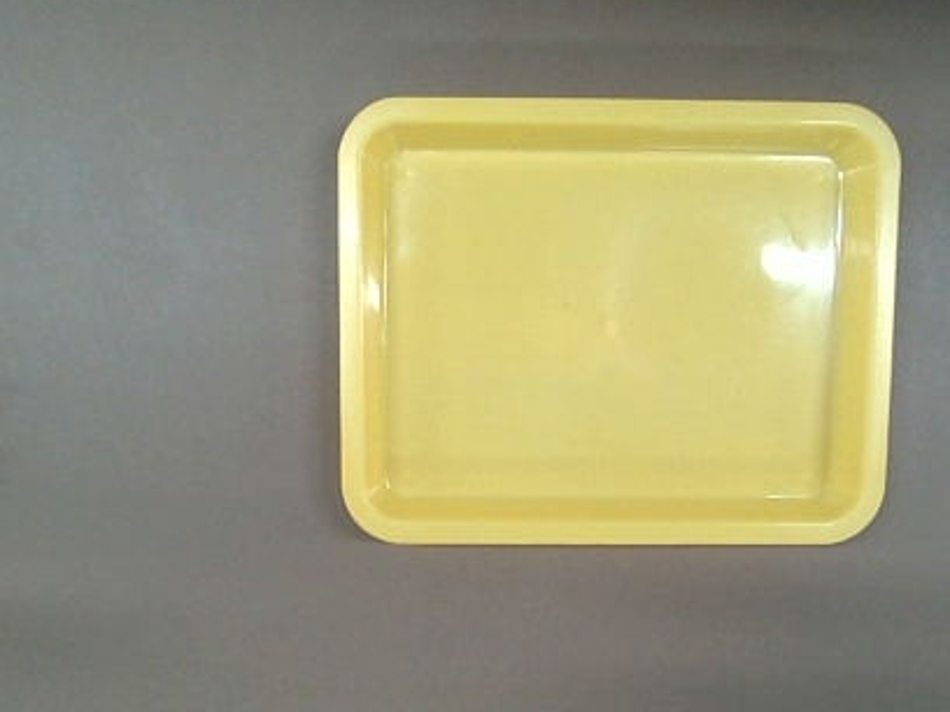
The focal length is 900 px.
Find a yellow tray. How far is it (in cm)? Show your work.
Location: (615, 310)
Opposite edges: (341, 319), (890, 325)
Span in pixels = sqrt((890 - 341)^2 + (325 - 319)^2) = 549 px
Actual span ≈ 33.7 cm
Depth = focal length * actual span / span in pixels = 900 * 33.7 / 549 = 55.2 cm
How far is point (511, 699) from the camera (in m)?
0.594
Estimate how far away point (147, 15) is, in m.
0.546
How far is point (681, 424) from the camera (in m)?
0.577
